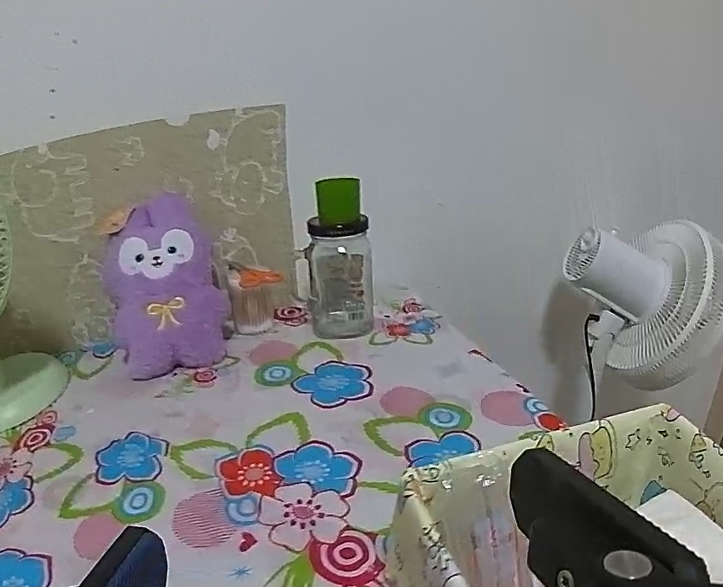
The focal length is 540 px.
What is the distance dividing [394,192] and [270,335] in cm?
27.6

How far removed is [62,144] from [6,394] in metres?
0.317

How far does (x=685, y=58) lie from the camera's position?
0.845 meters

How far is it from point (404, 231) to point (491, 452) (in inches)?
21.53

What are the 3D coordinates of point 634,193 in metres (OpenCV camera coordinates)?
(0.512, -0.206, 0.914)

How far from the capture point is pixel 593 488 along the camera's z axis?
0.281 ft

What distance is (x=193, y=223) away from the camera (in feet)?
2.092

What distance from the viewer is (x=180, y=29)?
0.598 m

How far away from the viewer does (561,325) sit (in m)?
0.956

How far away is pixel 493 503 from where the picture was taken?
0.267m

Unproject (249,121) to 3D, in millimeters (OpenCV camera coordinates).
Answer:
(-146, -229, 670)

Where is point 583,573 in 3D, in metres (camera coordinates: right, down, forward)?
(0.033, 0.041, 0.067)

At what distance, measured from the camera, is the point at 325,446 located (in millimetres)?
450

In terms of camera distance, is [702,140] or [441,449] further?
[702,140]

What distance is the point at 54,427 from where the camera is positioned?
0.492m

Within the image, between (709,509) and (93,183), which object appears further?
(93,183)

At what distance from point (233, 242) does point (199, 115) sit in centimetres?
18.0

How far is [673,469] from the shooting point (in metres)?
0.293

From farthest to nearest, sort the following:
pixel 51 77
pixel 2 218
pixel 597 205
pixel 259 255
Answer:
pixel 597 205 > pixel 259 255 > pixel 51 77 > pixel 2 218

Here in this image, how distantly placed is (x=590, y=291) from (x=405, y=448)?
472 millimetres

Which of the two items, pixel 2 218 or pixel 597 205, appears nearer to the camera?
pixel 2 218

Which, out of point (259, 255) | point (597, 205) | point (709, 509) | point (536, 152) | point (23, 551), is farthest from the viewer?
point (597, 205)

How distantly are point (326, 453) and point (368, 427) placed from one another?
5.1 cm
